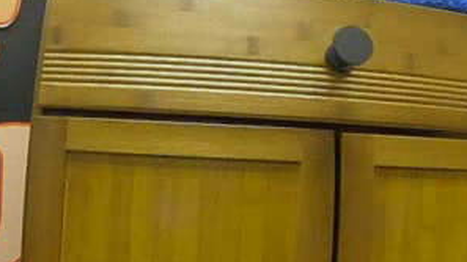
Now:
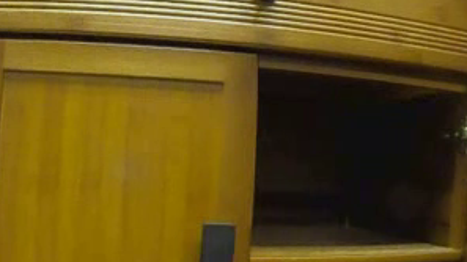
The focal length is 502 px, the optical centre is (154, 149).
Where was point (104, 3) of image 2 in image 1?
[172, 78]
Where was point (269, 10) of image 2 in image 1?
[345, 81]
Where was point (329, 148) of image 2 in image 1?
hidden
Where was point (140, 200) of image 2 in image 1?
out of view
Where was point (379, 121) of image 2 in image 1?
hidden
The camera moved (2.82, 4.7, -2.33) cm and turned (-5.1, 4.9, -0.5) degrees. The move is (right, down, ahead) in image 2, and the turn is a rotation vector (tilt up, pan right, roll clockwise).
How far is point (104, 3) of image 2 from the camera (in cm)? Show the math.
Same point in image 1: (172, 78)
Lens distortion: too large to triangulate
Depth by eye ≈ 47.9 cm
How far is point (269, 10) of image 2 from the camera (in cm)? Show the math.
Same point in image 1: (345, 81)
Lens distortion: too large to triangulate
Depth by eye ≈ 49.0 cm
